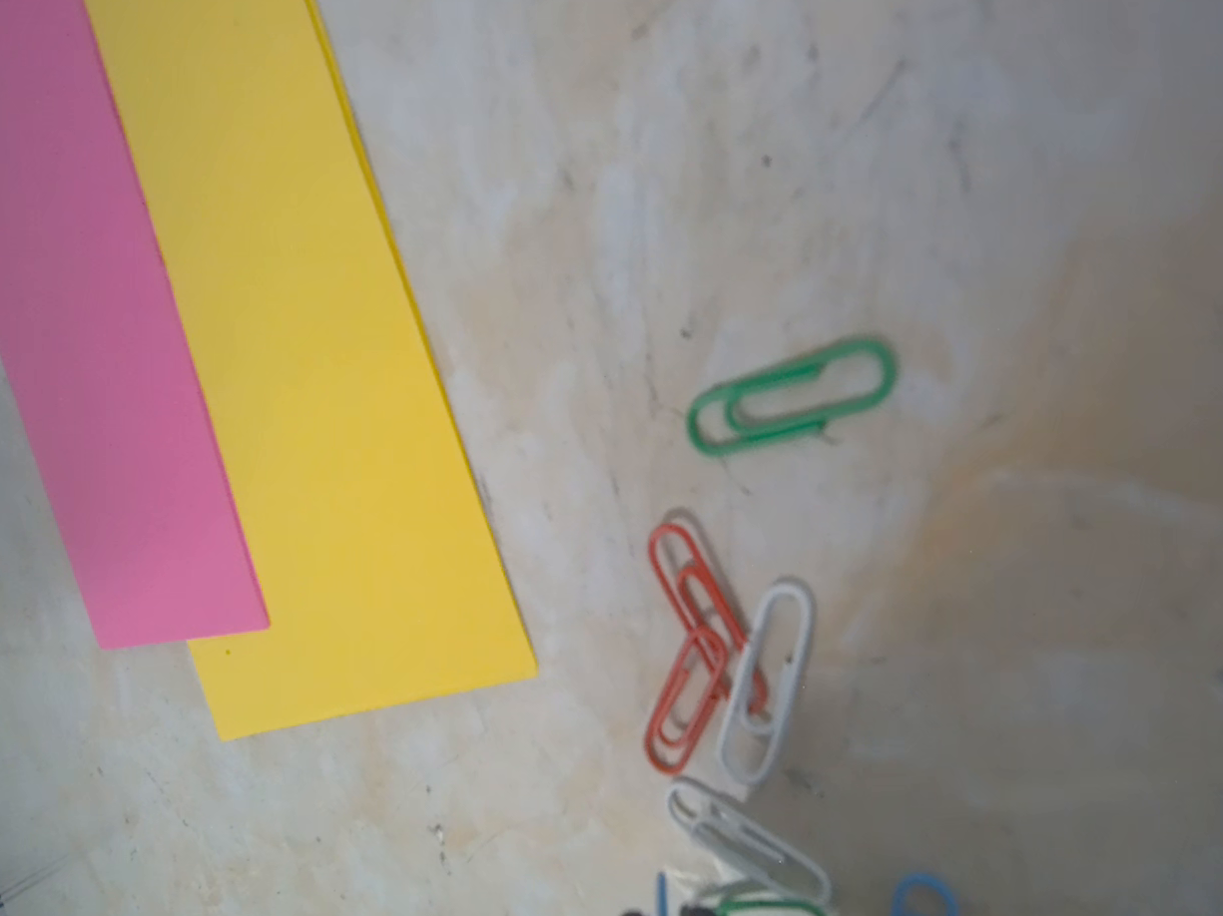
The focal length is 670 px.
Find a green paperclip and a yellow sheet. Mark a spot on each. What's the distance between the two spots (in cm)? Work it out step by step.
Green paperclip: at (804, 369), depth: about 8.1 cm
Yellow sheet: at (371, 544), depth: about 13.9 cm
Gap in the image plane: about 8.0 cm
Depth gap = 13.9 - 8.1 = 5.8 cm
Distance = sqrt(gap in the image plane^2 + depth gap^2) = sqrt(8.0^2 + 5.8^2) = 9.9 cm
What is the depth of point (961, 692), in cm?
8.0
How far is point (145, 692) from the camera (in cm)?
24.1
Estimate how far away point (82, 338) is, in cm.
19.7
